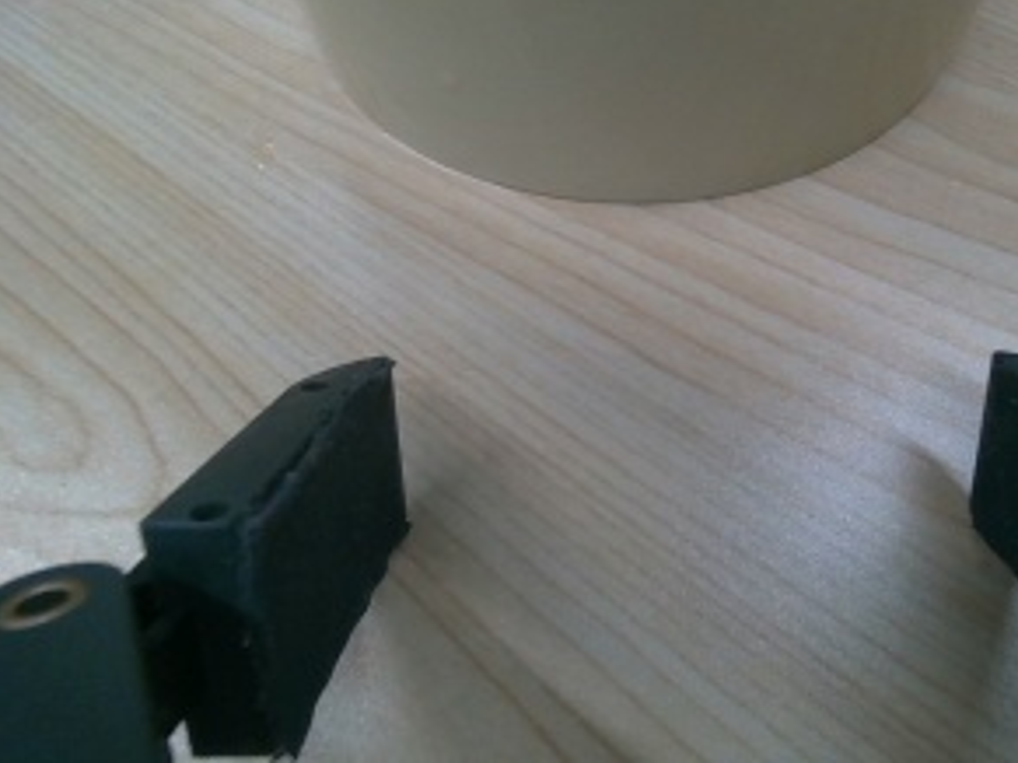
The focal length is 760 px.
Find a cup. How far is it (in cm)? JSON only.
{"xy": [603, 61], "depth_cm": 10.1}
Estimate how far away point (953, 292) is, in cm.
11.9
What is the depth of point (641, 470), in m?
0.105
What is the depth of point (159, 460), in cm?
10.5
